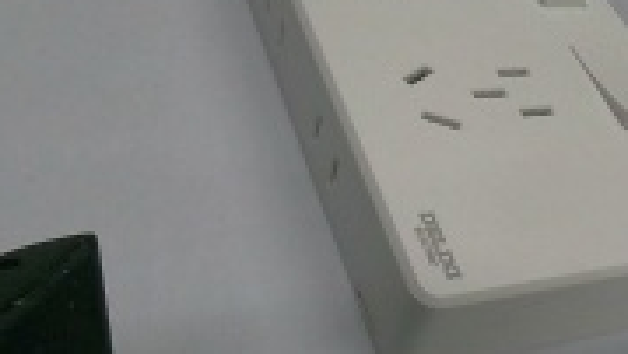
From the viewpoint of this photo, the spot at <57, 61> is 19 centimeters away.
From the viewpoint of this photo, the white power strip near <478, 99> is 16 centimeters away.
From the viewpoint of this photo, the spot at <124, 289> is 15 centimeters away.
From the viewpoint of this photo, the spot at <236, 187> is 17 centimeters away.
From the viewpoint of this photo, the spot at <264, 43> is 20 centimeters away.
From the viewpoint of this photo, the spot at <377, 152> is 15 centimeters away.
